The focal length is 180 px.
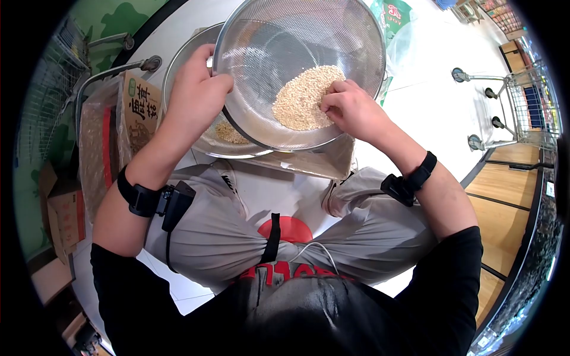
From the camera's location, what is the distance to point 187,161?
2.178 feet

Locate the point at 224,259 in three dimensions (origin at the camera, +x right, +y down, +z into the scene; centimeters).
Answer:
(-13.0, 15.7, 31.5)

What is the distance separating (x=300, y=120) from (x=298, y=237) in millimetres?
493

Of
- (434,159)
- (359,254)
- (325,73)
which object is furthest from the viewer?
(359,254)

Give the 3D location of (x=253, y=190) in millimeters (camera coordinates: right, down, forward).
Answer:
(-156, 48, 746)

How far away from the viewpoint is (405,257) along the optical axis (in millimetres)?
277

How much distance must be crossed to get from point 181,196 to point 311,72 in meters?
0.298

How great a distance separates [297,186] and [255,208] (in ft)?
0.662

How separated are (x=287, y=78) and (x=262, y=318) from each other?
432 millimetres

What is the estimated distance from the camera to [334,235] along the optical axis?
16.86 inches

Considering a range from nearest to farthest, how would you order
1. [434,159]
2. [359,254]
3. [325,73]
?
[434,159], [325,73], [359,254]

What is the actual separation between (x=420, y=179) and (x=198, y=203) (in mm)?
362

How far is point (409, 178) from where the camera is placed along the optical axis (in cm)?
23.3

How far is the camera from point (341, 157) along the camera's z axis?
1.508 ft

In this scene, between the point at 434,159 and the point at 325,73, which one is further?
the point at 325,73

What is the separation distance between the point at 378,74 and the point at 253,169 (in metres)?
0.579

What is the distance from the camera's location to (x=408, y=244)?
0.270m

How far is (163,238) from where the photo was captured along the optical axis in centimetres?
21.3

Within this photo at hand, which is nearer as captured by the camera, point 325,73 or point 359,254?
point 325,73

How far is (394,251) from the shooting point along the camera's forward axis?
287mm

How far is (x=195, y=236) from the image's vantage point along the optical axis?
26.6cm

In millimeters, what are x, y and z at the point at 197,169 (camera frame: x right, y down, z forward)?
(-291, -31, 510)
